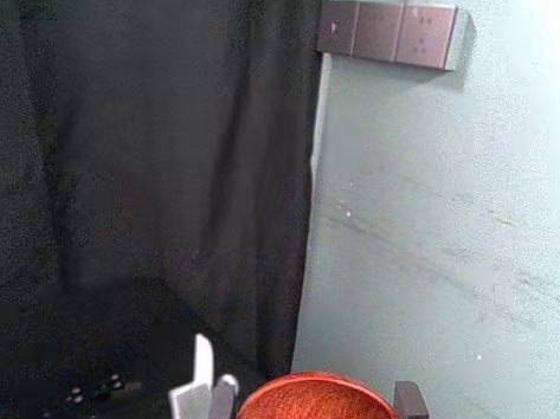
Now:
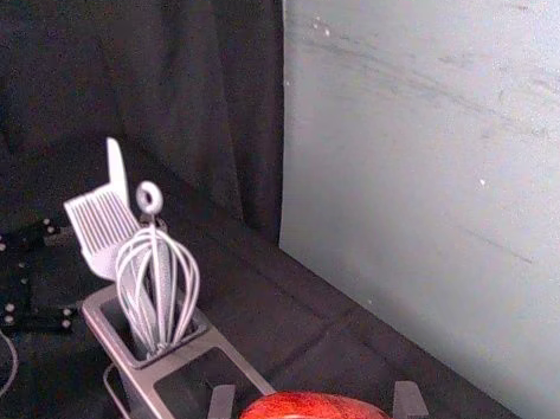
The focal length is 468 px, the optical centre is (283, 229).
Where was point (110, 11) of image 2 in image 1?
[172, 184]
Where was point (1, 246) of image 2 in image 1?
[78, 398]
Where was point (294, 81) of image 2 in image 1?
[315, 247]
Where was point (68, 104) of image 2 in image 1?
[121, 253]
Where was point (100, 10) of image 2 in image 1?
[164, 183]
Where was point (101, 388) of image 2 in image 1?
out of view
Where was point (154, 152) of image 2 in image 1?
[186, 297]
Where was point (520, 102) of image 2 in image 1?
[510, 295]
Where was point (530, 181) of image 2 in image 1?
[522, 363]
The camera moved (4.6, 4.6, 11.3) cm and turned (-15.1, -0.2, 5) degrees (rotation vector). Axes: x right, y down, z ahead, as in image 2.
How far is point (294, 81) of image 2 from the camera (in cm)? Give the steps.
In image 1: (315, 247)
Lens distortion: small
With the camera's turn undone = (315, 247) rotated by (15.1, 0.2, -5) degrees = (313, 119)
Disparity in y = 119 − 81 = 38 px
Pixels from centre = 119 − 229 = -110 px
Depth = (focal length × move down − pixels from centre × move ahead) ÷ disparity = (468 × 4.6 − (-110) × 11.3) ÷ 38 = (2152.8 − (-1243)) ÷ 38 = 3395.8 ÷ 38 = 89.4 cm
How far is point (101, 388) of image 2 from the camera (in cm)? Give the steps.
In image 1: out of view, so can't triangulate
Depth ≈ 43.8 cm
